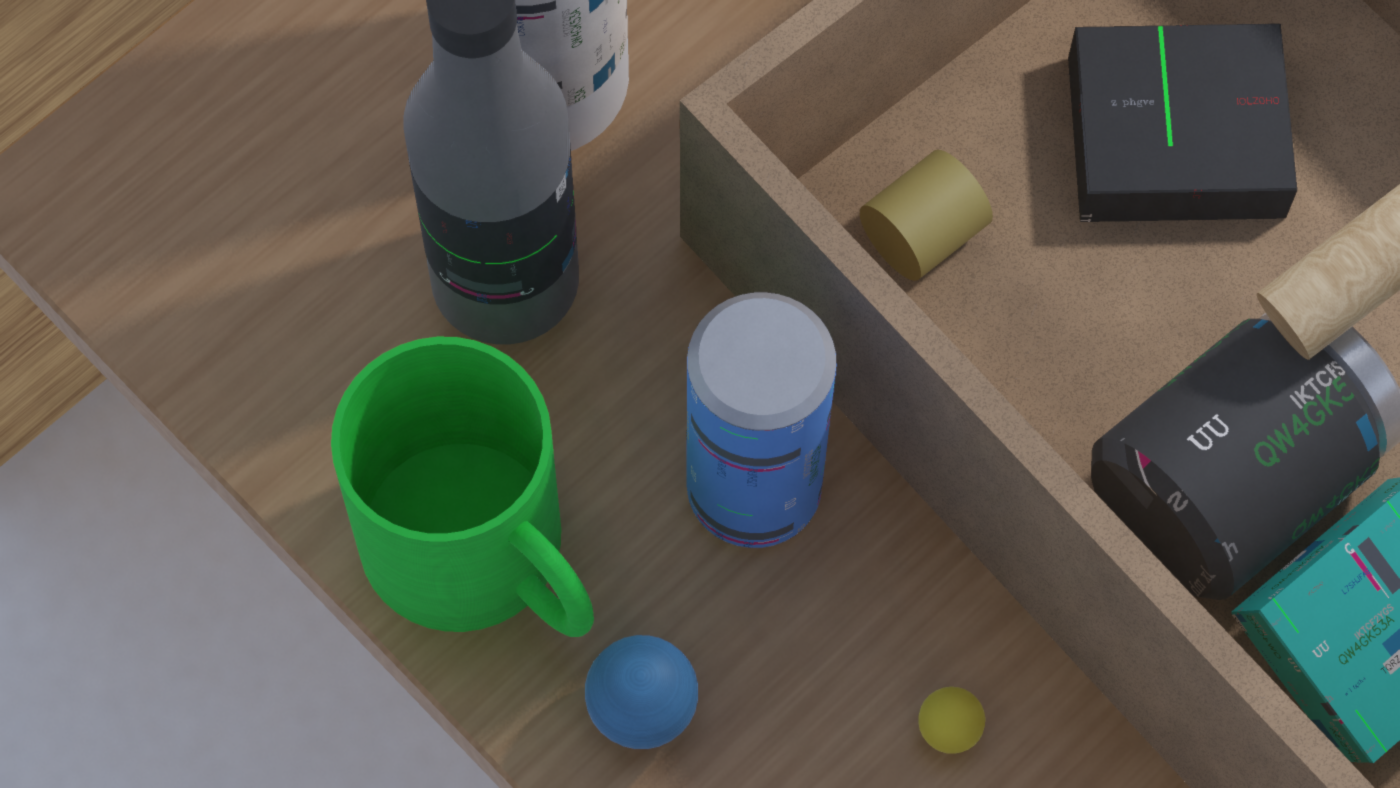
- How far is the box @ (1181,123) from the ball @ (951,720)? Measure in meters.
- Approx. 0.27 m
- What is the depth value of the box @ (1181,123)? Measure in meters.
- Approx. 1.29 m
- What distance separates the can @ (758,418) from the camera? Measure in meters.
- Approx. 1.13 m
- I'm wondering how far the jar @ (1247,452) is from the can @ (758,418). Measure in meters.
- Approx. 0.19 m
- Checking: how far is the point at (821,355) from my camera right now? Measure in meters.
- Approx. 1.13 m
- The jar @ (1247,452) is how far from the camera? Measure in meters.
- Approx. 1.18 m
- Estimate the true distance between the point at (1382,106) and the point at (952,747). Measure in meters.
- Approx. 0.33 m
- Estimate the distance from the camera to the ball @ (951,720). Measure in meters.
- Approx. 1.20 m
